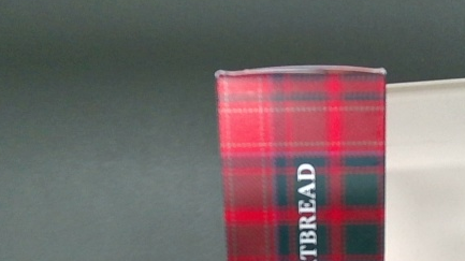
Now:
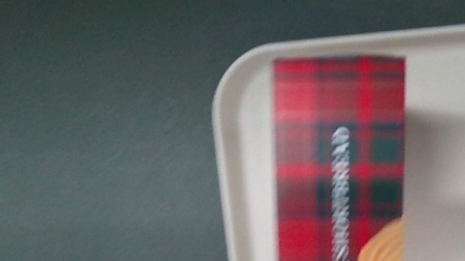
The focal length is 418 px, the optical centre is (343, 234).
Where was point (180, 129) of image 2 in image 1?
[206, 143]
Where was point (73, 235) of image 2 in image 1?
[129, 215]
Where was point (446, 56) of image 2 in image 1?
hidden
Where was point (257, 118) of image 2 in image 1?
hidden
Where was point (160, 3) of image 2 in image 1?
[194, 63]
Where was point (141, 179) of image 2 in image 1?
[178, 177]
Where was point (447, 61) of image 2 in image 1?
hidden
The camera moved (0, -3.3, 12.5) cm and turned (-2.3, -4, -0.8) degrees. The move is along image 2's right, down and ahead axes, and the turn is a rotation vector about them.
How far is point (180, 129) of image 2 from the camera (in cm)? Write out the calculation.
Match in image 1: (206, 143)
Lens distortion: small
Without the rotation = (206, 143) rotated by (2.3, 4, 0.8) degrees = (238, 126)
Disparity in x = 238 - 180 = 58 px
Pixels from centre = 238 - 343 = -105 px
Depth = (focal length × move right - pixels from centre × move ahead) / disparity = (418 × 0 - (-105) × 12.5) / 58 = (0 - (-1312.5)) / 58 = 1312.5 / 58 = 22.6 cm
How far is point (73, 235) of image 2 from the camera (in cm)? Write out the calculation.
Match in image 1: (129, 215)
Lens distortion: small
Without the rotation = (129, 215) rotated by (2.3, 4, 0.8) degrees = (164, 196)
Disparity in x = 164 - 73 = 91 px
Pixels from centre = 164 - 343 = -179 px
Depth = (focal length × move right - pixels from centre × move ahead) / disparity = (418 × 0 - (-179) × 12.5) / 91 = (0 - (-2237.5)) / 91 = 2237.5 / 91 = 24.6 cm
